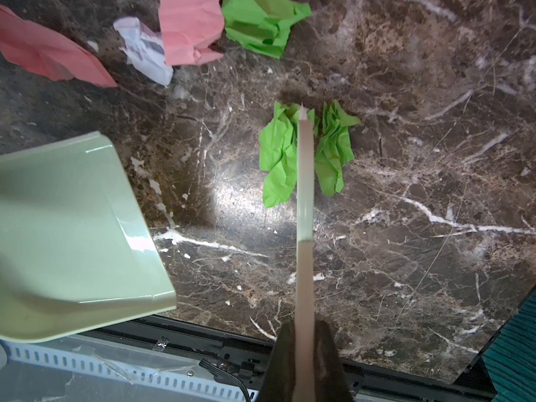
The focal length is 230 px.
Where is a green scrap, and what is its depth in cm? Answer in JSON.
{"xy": [261, 15], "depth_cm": 16.1}
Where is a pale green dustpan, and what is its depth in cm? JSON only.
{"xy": [68, 273], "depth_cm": 18.5}
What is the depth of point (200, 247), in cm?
25.3
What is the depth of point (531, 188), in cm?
23.2
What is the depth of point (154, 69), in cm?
18.4
